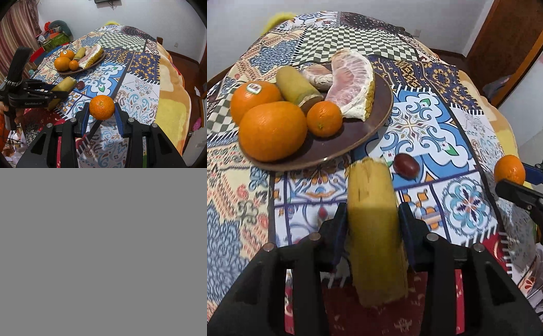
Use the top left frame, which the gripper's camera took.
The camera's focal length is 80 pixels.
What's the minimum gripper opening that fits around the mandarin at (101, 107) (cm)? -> roughly 3.5 cm
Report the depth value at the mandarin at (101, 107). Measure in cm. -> roughly 9.8 cm
